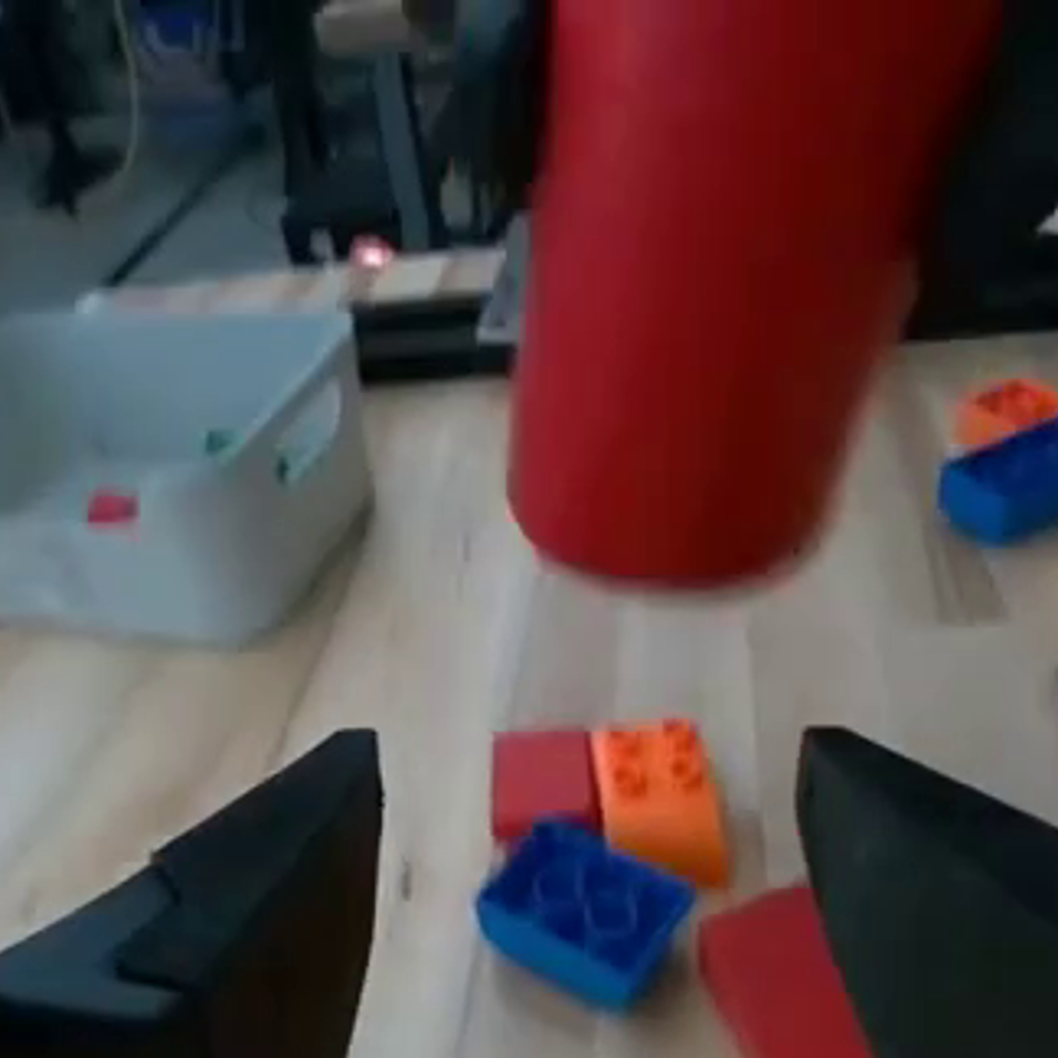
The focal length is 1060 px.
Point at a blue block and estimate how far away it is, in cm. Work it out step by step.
Position in the image: (579, 909)
Endpoints: (545, 974), (612, 854)
Span in pixels = √((612 − 545)² + (974 − 854)²) = 137 px
Real span ≈ 3.4 cm
Depth = focal length × real span / span in pixels = 1060 × 3.4 / 137 = 26.3 cm
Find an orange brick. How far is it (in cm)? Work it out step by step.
Position in the image: (657, 795)
Endpoints: (602, 816), (718, 798)
Span in pixels = √((718 − 602)² + (816 − 798)²) = 117 px
Real span ≈ 3.2 cm
Depth = focal length × real span / span in pixels = 1060 × 3.2 / 117 = 29.0 cm
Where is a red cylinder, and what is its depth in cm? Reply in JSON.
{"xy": [752, 115], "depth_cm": 7.0}
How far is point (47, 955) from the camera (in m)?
0.062
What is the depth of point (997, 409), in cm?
42.1
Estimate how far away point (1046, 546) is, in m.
0.384
